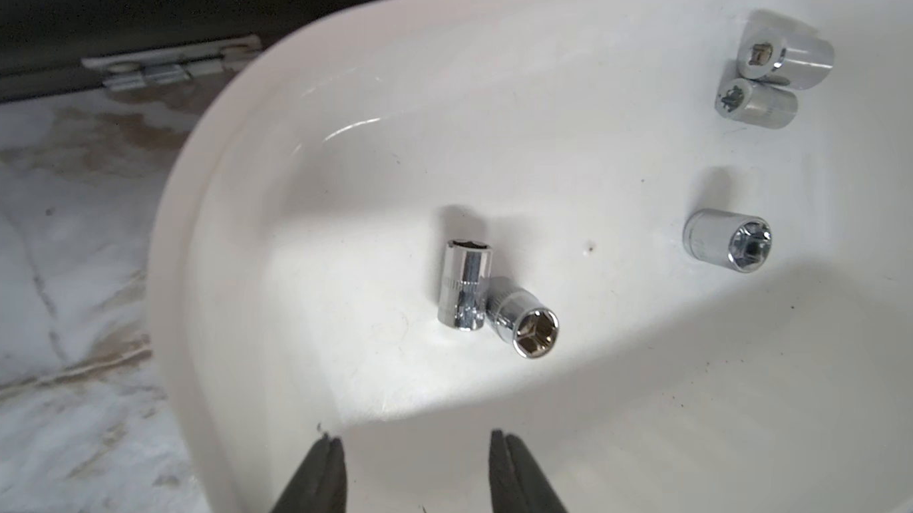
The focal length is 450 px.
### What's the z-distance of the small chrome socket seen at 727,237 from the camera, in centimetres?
15.8 cm

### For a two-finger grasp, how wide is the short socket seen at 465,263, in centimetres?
1.5 cm

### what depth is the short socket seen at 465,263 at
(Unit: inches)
5.6 in

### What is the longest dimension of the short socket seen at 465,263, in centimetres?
2.6 cm

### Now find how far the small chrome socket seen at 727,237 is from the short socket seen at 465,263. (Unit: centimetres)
9.6 cm

